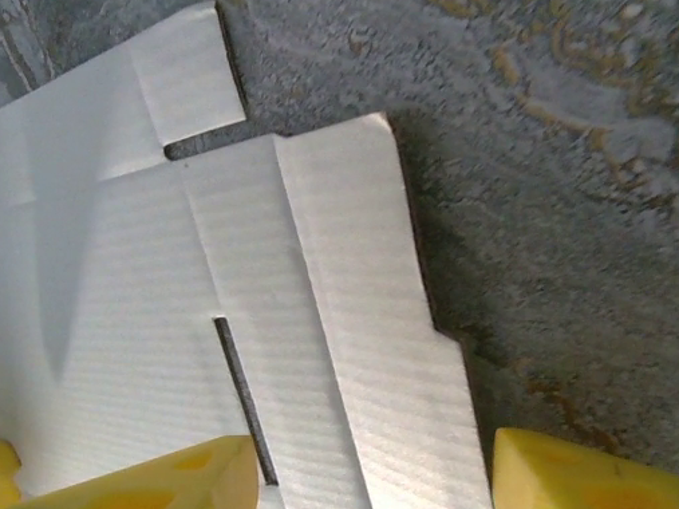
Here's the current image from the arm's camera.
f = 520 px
camera range to pixel [482, 164] (centimeters): 8.6
pixel [606, 74] depth from viewpoint (centimeters): 7.2
pixel [318, 419] or pixel [20, 109] farther away: pixel [20, 109]
pixel [54, 389] → pixel [606, 74] length (centimeters): 21.6
distance between pixel [20, 109] and pixel [146, 66] (centimeters): 6.1
real distance pixel [318, 419] to pixel [482, 164] (centimeters): 7.6
camera depth of pixel [54, 389] (centimeters): 20.8
pixel [405, 141] camera depth (centimeters): 9.3
